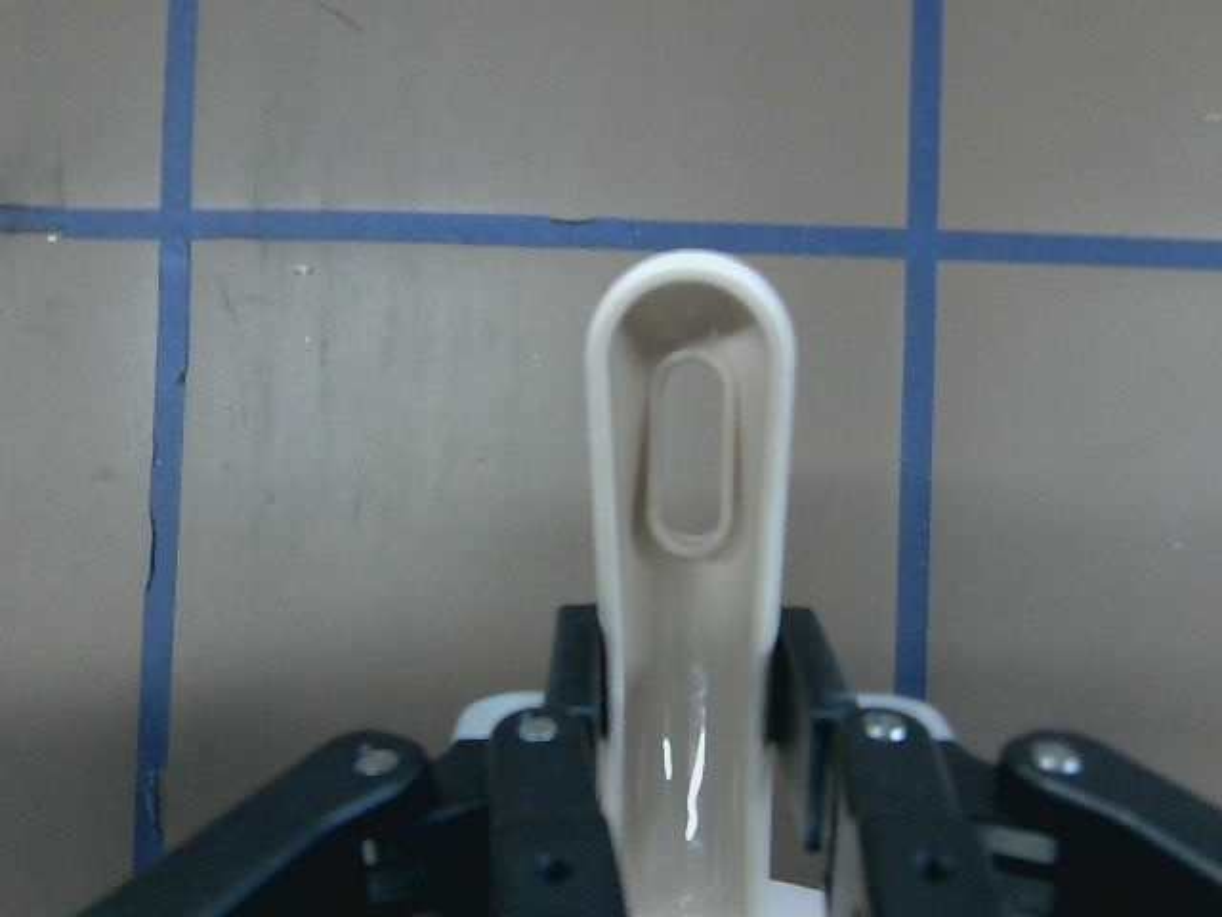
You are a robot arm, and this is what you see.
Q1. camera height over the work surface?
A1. ~27.6 cm

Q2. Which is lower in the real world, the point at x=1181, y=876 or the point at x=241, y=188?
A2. the point at x=241, y=188

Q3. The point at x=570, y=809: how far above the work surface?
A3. ~18.3 cm

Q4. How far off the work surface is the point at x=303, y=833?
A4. ~18.6 cm

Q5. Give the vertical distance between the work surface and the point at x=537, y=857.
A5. ~19.1 cm

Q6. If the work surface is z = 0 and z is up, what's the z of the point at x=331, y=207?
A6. ~0.0 cm

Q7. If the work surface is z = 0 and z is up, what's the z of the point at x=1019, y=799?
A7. ~17.1 cm

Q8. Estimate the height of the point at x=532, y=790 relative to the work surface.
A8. ~18.0 cm

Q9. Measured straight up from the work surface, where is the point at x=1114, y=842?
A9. ~17.8 cm

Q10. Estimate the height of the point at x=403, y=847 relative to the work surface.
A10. ~17.5 cm

